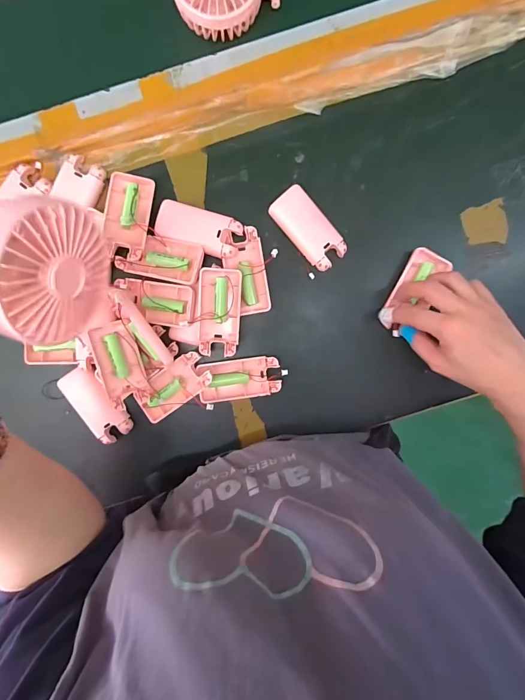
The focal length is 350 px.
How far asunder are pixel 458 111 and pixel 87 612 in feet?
1.911

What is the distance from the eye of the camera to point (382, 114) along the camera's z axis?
0.395 m

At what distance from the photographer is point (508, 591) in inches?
9.11

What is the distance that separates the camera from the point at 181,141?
1.278 feet

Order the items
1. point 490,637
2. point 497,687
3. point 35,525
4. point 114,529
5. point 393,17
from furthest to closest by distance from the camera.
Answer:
point 393,17, point 114,529, point 35,525, point 490,637, point 497,687

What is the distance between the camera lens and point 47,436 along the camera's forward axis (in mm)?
412

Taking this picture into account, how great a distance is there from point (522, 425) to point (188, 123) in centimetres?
44.6

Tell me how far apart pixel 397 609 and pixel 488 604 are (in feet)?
0.210

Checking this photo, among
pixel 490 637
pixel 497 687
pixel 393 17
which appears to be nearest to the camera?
pixel 497 687

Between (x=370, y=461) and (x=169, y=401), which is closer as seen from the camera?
(x=370, y=461)

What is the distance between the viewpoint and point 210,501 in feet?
1.045

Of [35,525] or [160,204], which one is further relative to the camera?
[160,204]

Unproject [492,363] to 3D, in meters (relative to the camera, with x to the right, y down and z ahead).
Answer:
(0.206, 0.012, 0.315)

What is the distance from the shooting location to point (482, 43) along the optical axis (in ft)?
1.263

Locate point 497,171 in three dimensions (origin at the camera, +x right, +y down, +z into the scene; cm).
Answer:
(26.6, -20.2, 40.0)

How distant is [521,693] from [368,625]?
7.4 cm

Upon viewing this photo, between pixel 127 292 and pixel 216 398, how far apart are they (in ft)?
0.520

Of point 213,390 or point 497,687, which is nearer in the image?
point 497,687

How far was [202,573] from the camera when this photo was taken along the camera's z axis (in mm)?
224

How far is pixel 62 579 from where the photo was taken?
0.271 meters

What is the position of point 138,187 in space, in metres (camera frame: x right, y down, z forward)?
(-0.135, -0.177, 0.383)

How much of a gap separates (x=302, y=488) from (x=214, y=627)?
0.427 feet

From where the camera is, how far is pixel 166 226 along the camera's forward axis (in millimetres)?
388
